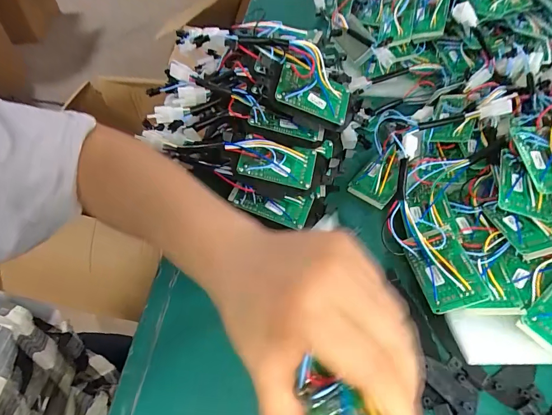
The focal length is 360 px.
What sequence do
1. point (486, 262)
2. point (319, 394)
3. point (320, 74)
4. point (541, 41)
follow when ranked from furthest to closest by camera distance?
point (541, 41) > point (320, 74) > point (486, 262) > point (319, 394)

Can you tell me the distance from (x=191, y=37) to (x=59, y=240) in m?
0.503

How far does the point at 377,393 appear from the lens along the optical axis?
0.153 metres

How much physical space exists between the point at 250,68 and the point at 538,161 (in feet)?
1.005

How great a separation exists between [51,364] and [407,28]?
0.584 m

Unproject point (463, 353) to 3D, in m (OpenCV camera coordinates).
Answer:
(0.153, 0.119, 0.291)

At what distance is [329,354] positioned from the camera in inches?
6.04

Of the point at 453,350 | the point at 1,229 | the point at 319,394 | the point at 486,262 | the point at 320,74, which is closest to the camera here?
the point at 319,394

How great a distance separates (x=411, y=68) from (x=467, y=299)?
0.345 meters

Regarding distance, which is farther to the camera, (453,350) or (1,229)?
(453,350)

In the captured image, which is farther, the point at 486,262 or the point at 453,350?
the point at 486,262

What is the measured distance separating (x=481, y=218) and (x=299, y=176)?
0.636 feet

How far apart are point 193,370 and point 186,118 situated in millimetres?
267

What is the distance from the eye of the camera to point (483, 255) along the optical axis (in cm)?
33.6

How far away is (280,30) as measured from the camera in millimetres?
424

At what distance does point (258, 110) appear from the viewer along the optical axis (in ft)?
1.243

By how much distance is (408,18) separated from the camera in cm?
52.0

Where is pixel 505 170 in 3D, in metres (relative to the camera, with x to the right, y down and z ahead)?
(0.232, -0.037, 0.361)

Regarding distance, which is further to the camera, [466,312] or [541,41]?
[541,41]

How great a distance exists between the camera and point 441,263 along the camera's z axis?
13.20 inches

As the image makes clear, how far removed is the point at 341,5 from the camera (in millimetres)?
562

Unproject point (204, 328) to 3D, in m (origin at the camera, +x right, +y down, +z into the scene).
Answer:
(-0.063, 0.107, 0.315)

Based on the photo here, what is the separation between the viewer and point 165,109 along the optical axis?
1.321 ft
